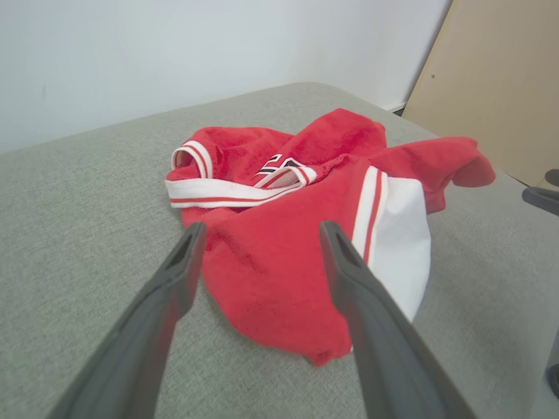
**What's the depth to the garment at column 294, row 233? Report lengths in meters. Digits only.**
0.189

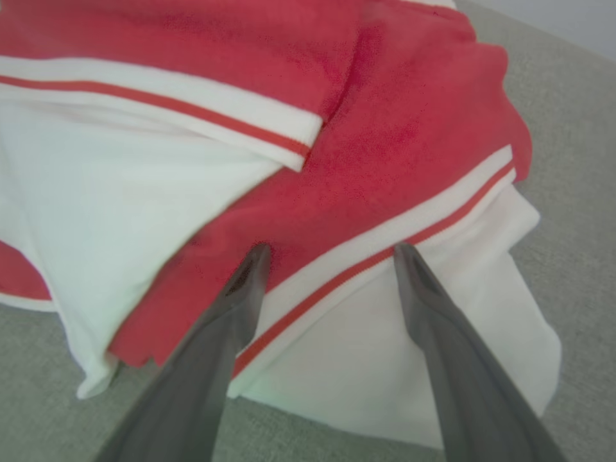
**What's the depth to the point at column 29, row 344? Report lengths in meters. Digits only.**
0.123

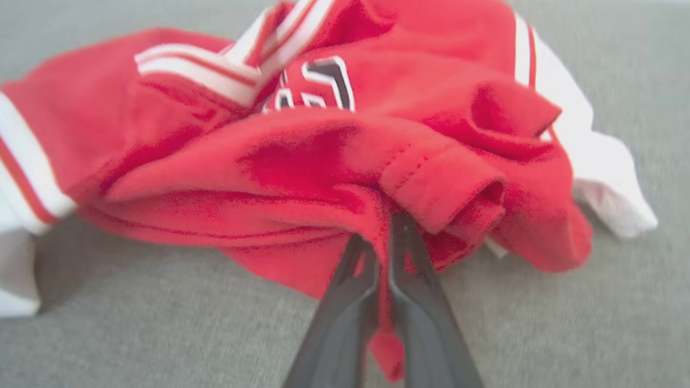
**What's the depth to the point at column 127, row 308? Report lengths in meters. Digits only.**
0.168

